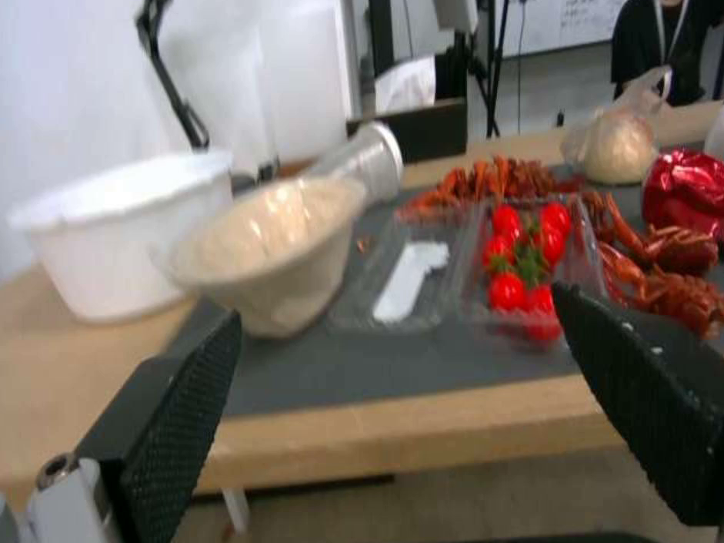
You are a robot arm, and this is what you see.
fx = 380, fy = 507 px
Estimate how far from the lens the spot at pixel (485, 353) is. Give it in centimeters. Just the number.
25.6
How far does the camera sit from the spot at pixel (292, 429)? Give it in centimeters. Just the number.
23.6
Say the depth of the spot at pixel (60, 21). Give it in centimeters. Just the number.
75.7
Looking at this photo, what's the depth of the spot at pixel (167, 220)? Give it in centimeters. Just the number.
36.7
How far into the scene is the spot at pixel (612, 133), counting from the camera? Give it in centimeters. Just the number.
45.9
